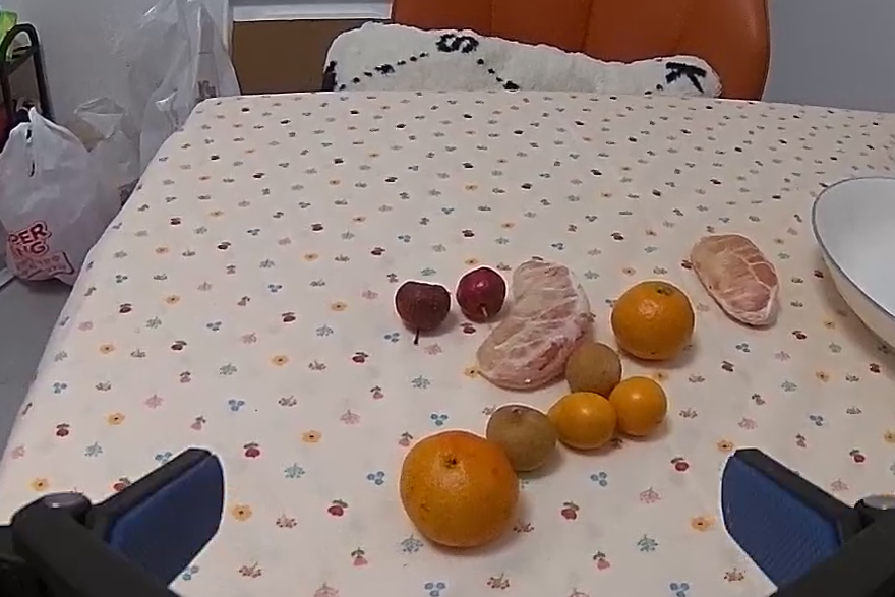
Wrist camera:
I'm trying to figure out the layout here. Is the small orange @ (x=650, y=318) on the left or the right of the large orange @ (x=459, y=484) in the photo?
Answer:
right
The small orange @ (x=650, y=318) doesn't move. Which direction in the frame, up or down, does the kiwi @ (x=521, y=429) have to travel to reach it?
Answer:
up
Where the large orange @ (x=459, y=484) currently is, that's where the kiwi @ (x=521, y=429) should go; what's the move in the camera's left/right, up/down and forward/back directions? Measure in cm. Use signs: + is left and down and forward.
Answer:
(2.3, 1.2, -3.7)
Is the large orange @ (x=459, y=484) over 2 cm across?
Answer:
yes
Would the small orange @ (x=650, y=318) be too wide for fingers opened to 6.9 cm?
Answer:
no
